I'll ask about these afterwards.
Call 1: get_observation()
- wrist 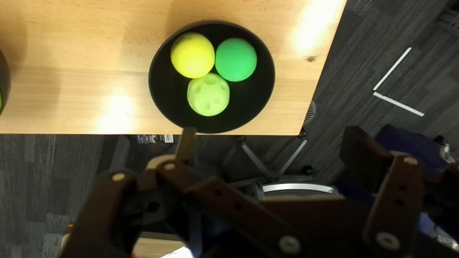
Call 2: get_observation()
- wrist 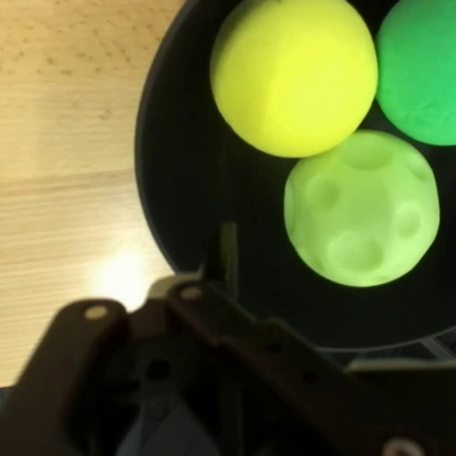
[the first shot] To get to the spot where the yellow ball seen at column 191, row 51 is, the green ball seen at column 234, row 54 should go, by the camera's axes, 56 mm to the left, 1 mm up and 11 mm back.
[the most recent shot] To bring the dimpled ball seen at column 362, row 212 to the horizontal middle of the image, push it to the left.
